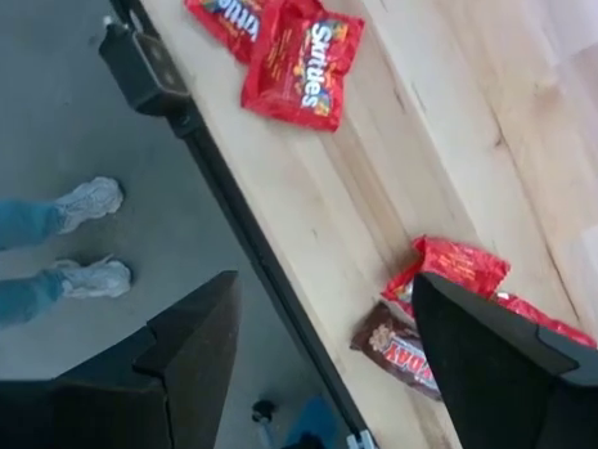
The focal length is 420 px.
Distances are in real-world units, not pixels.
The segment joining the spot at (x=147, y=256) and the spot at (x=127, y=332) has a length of 0.8 feet.
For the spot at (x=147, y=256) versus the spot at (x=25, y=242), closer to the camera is the spot at (x=25, y=242).
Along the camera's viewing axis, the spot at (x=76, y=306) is 4.2 feet out.
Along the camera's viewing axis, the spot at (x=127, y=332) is 4.2 feet out.
